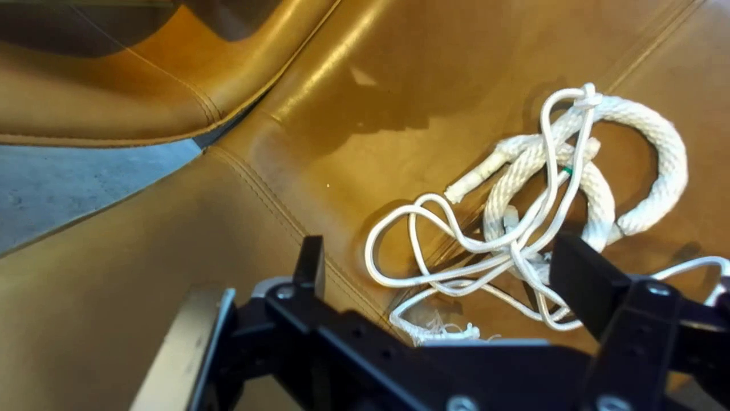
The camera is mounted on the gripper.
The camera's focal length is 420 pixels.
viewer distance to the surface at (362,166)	37 cm.
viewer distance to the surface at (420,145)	37 cm.
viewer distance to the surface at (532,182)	36 cm.
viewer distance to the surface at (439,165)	37 cm.
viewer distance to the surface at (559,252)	15 cm.
